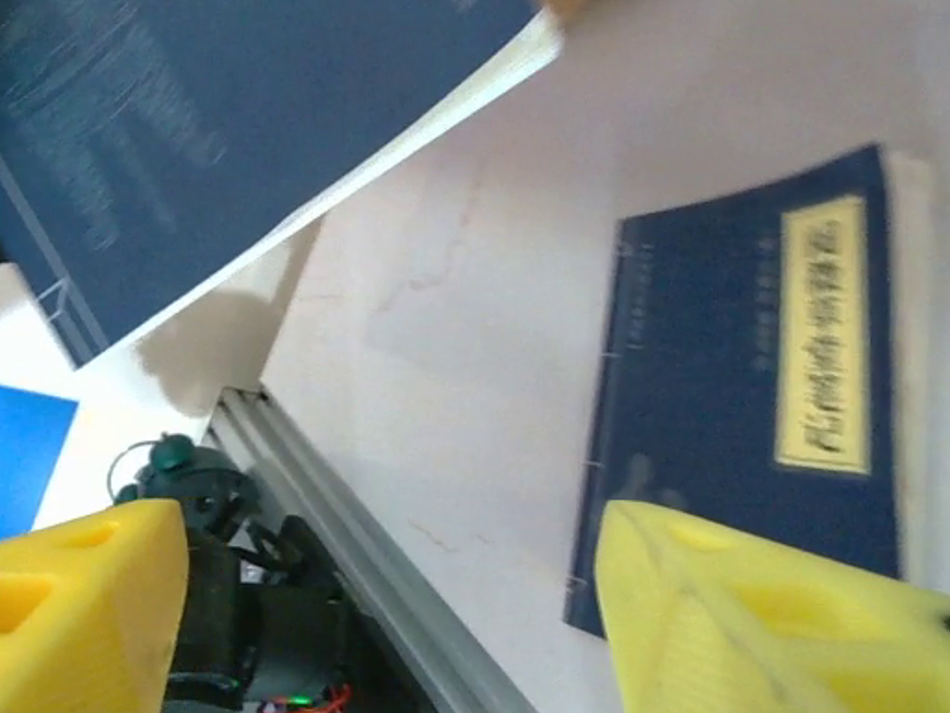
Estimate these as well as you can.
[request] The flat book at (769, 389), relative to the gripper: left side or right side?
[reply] right
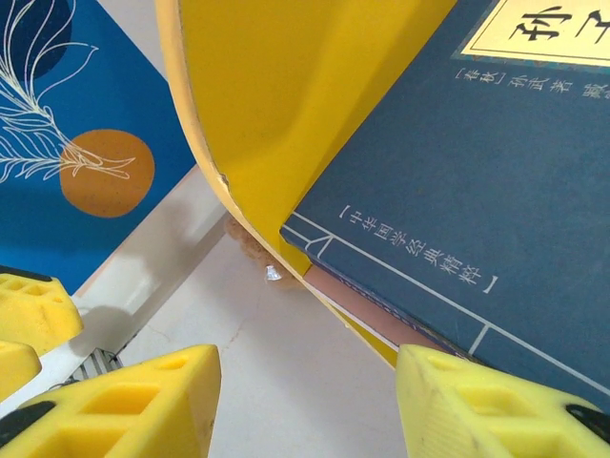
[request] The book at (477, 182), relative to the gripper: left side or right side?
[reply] right
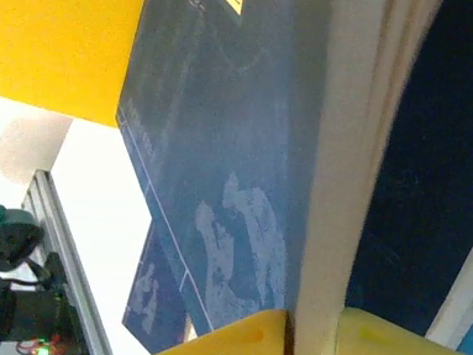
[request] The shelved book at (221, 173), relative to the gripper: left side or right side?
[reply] left
